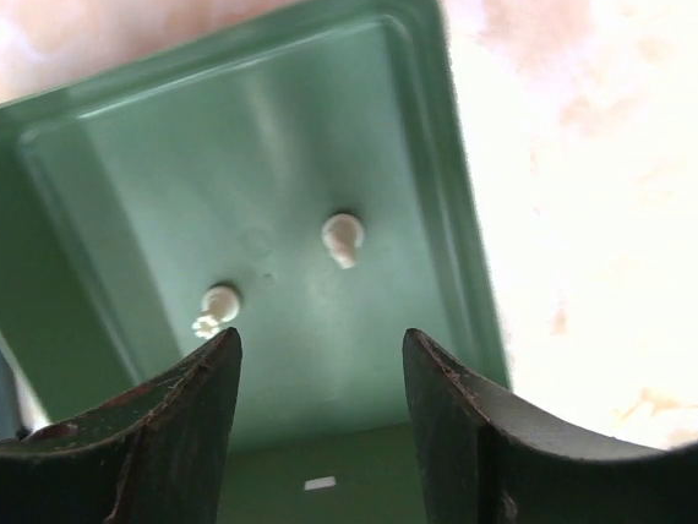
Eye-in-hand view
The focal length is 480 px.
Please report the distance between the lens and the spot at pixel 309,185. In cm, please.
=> The camera is 21.0 cm from the spot at pixel 309,185.
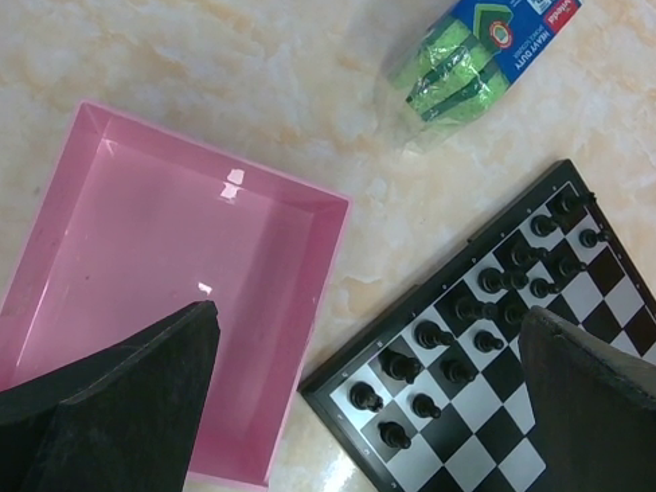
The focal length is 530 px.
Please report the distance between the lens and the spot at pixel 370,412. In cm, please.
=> The camera is 35.3 cm from the spot at pixel 370,412.
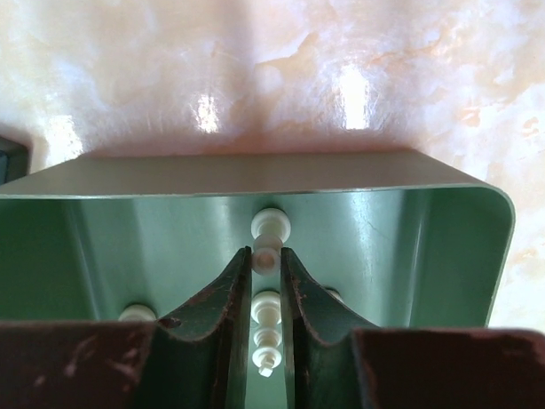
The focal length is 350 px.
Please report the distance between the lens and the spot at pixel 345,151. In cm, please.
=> The camera is 16.1 cm from the spot at pixel 345,151.
